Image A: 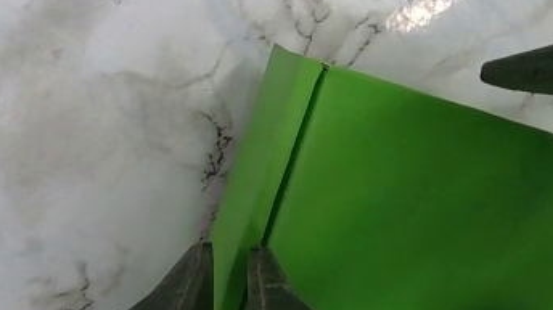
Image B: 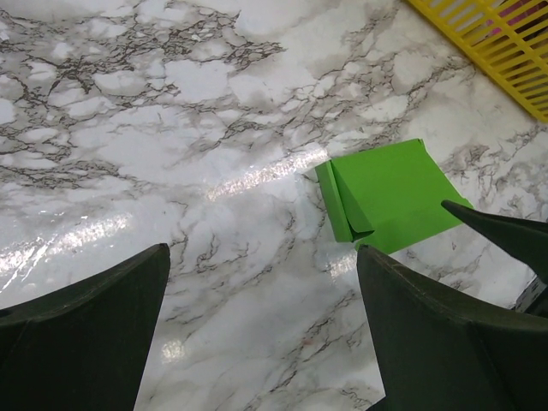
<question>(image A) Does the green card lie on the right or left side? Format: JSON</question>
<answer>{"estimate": "right"}</answer>
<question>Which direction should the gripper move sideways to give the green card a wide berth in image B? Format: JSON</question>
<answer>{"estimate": "left"}</answer>
